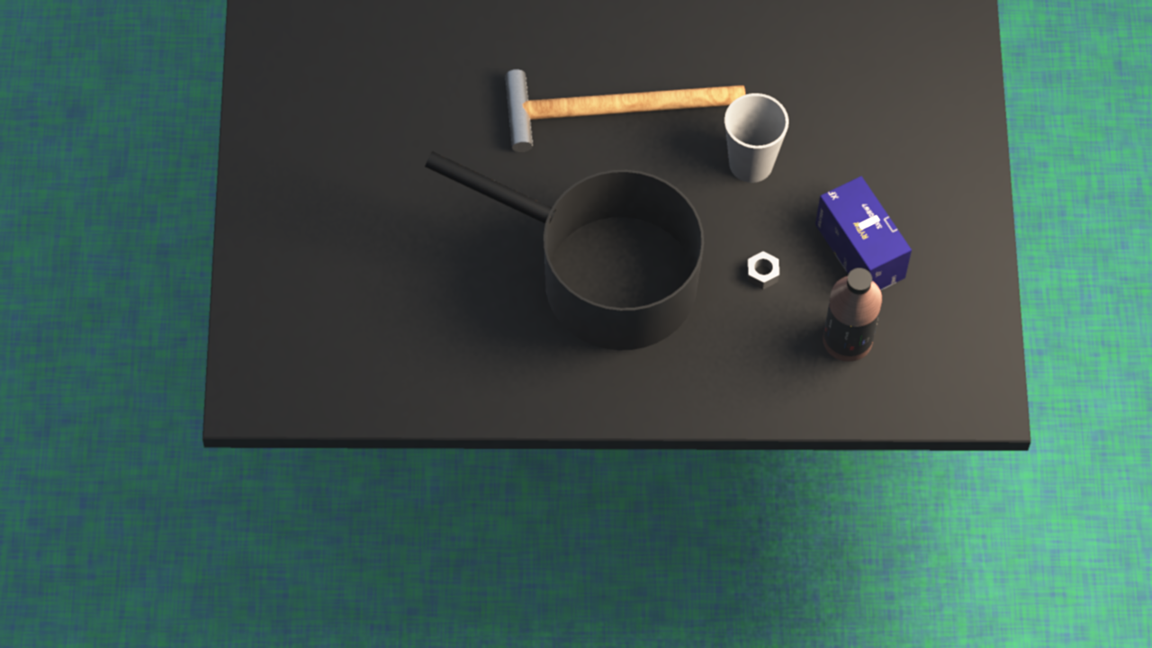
what is the distance from camera to pixel column 381, row 455 minus the distance to the bottle at pixel column 852, row 316
Options: 1.7 metres | 2.7 metres | 0.7 metres | 1.1 metres
0.7 metres
How far is the nut at pixel column 762, row 262 from me, looking through this camera?
Options: 4.1 metres | 8.2 metres
4.1 metres
Can you tell if pixel column 648, row 203 is more than 2 metres away from the camera?
Options: Yes | No
Yes
